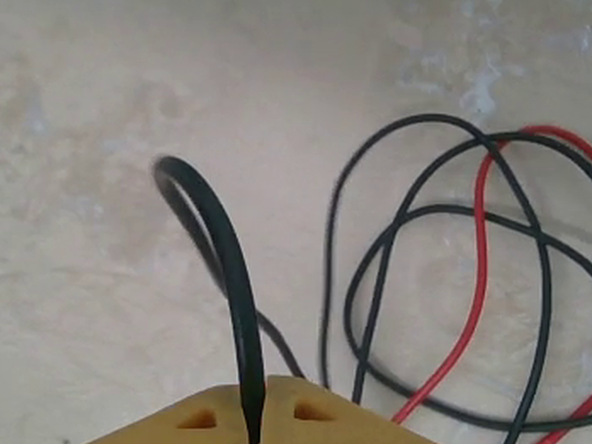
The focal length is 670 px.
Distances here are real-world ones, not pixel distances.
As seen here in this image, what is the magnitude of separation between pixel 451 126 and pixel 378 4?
0.211ft

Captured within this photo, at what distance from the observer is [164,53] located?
32.0cm

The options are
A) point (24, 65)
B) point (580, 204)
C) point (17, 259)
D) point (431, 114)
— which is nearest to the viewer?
point (580, 204)

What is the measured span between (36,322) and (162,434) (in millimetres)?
268

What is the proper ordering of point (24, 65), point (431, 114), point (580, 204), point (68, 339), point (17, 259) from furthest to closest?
1. point (24, 65)
2. point (17, 259)
3. point (68, 339)
4. point (431, 114)
5. point (580, 204)

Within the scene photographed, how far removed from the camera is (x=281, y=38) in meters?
0.298

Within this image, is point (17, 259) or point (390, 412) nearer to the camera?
point (390, 412)

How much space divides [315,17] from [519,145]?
0.344 ft

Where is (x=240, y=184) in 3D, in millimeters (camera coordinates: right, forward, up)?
(-24, 293, 17)

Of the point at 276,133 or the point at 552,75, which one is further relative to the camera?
the point at 276,133

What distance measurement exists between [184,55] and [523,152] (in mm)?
161

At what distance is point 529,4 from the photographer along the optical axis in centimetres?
26.0

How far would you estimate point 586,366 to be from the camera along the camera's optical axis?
233 millimetres

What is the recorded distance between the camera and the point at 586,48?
25.0 centimetres

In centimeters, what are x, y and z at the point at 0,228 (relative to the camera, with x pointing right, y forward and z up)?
(-15.3, 33.9, -0.4)

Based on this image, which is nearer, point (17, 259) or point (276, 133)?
point (276, 133)

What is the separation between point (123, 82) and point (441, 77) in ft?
0.512

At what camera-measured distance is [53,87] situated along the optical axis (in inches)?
13.52

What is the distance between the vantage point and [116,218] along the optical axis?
0.314 meters

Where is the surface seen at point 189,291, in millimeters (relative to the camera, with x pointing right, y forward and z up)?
(-46, 292, -30)

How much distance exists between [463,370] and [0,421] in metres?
0.217

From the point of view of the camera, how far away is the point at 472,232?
25.4 centimetres

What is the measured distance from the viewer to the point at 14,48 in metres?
0.360
